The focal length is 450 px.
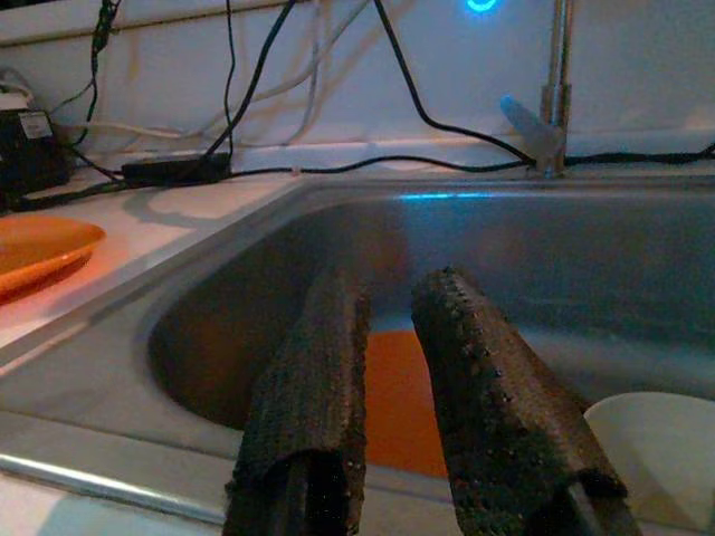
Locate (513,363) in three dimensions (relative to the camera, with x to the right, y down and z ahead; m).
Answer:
(0.024, 0.015, 0.067)

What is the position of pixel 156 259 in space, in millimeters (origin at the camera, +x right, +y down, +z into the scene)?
(-145, -3, 326)

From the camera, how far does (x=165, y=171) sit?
57.0cm

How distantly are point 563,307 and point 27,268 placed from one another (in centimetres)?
44.1

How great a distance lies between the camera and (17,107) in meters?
0.609

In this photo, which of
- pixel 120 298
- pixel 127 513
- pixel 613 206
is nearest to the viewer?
pixel 127 513

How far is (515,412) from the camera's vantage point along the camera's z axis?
0.061 metres

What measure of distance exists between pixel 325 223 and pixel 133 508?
13.04 inches

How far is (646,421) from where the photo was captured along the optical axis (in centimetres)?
31.3

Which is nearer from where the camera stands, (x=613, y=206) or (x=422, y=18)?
(x=613, y=206)

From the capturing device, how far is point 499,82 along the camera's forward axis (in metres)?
0.465

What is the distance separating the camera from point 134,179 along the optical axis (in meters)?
0.579

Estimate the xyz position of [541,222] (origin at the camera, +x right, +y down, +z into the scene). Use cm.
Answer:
(17.5, -3.9, 42.3)

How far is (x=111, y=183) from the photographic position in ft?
1.863

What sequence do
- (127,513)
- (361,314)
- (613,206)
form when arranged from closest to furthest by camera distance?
(361,314), (127,513), (613,206)

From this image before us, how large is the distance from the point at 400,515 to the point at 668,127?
0.495 meters

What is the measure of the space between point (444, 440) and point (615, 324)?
0.419 metres

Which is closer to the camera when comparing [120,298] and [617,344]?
[120,298]

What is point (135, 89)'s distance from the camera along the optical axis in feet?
1.987

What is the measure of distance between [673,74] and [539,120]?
14.9 centimetres

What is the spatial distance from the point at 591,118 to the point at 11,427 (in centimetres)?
52.1

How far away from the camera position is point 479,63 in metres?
0.464

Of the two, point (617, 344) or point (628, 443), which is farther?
point (617, 344)
